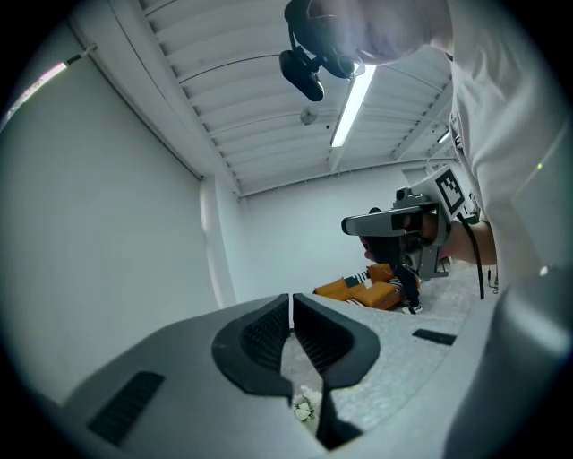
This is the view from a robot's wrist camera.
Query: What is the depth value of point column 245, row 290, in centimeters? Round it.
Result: 162 cm.
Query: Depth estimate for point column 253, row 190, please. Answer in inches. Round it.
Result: 102 in.
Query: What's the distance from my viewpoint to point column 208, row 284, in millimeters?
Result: 1200 mm.
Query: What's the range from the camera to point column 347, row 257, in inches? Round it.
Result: 96 in.
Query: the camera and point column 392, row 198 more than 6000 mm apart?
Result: No.
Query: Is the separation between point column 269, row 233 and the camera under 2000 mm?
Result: No.
